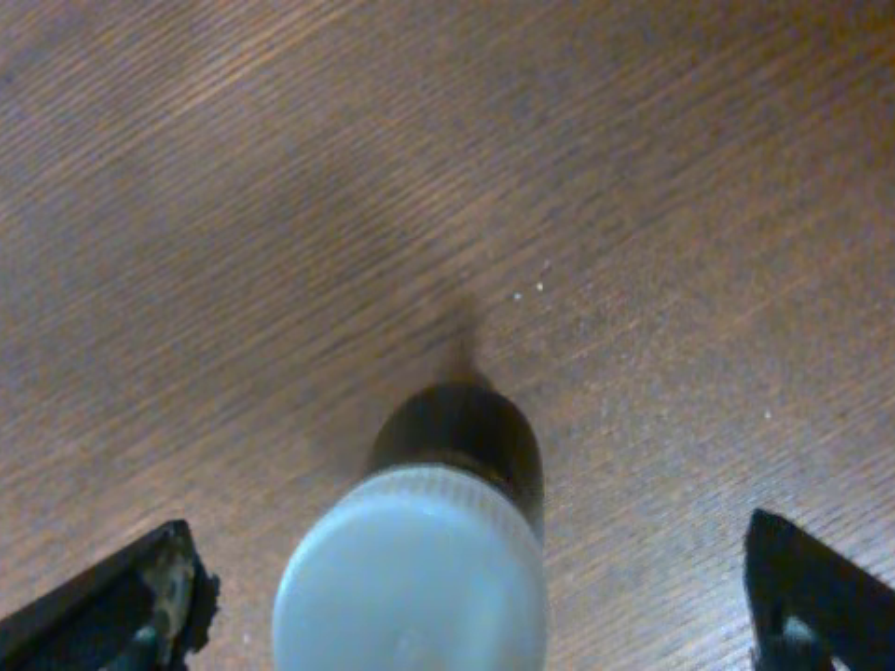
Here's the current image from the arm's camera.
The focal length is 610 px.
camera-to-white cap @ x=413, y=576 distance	6 cm.
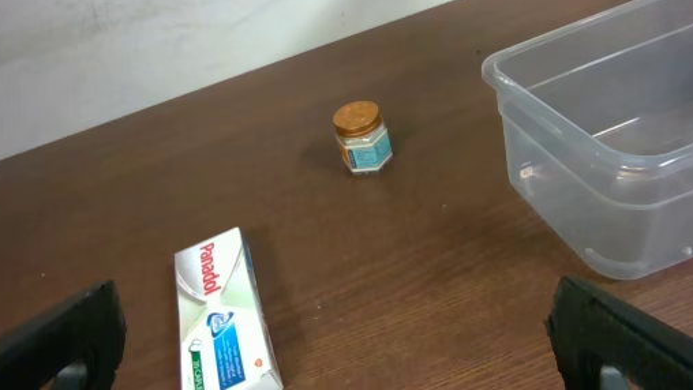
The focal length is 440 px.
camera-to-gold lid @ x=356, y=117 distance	37 cm.
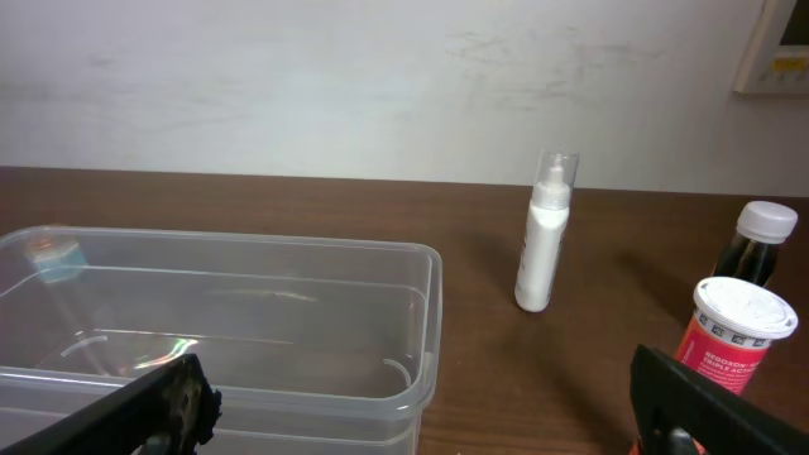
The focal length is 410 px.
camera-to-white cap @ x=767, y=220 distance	28 cm.
